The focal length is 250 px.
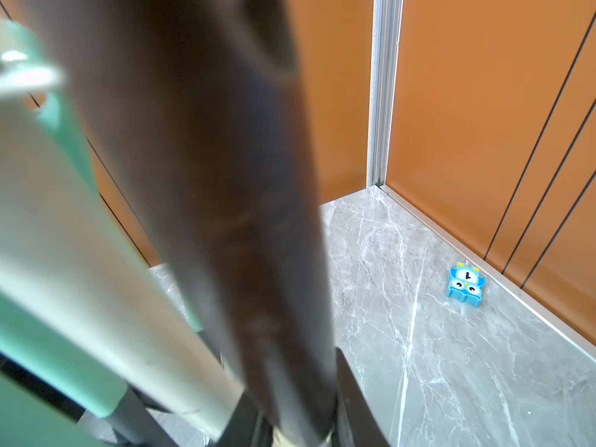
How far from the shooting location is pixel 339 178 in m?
0.71

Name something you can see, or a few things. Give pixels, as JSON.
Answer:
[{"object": "dark-handled spatula", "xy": [223, 194]}]

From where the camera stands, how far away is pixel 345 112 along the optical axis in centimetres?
61.5

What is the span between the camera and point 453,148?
499 mm

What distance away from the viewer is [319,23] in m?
0.50

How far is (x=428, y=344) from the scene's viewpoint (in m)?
0.38

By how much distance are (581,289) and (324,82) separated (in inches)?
22.37

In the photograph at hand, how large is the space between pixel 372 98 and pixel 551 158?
376mm

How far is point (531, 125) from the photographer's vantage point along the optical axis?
0.37 m

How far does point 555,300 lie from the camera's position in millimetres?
410

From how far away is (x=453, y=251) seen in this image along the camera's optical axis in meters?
0.51

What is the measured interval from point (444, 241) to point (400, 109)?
31.2 cm

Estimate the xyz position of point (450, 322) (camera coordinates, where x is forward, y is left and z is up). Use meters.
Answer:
(0.403, -0.247, -0.149)

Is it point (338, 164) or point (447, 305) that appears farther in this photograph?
point (338, 164)

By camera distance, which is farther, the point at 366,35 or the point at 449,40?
the point at 366,35

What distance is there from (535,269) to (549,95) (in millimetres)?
261

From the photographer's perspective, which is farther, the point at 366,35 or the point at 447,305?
the point at 366,35

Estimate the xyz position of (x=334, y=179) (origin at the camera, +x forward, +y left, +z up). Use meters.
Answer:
(0.707, -0.103, 0.117)
